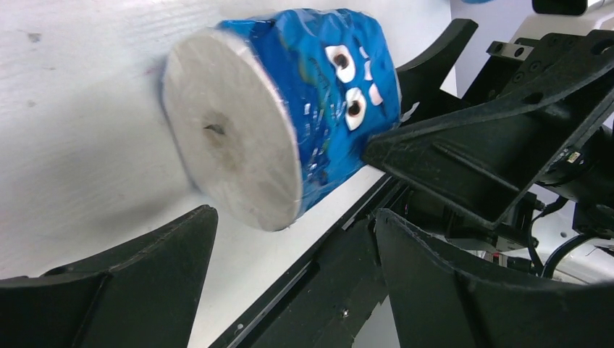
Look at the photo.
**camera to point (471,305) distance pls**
63 millimeters.

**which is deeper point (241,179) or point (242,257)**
That would be point (242,257).

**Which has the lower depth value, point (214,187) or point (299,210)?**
The closer one is point (299,210).

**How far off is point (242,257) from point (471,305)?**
Close to 211 millimeters.

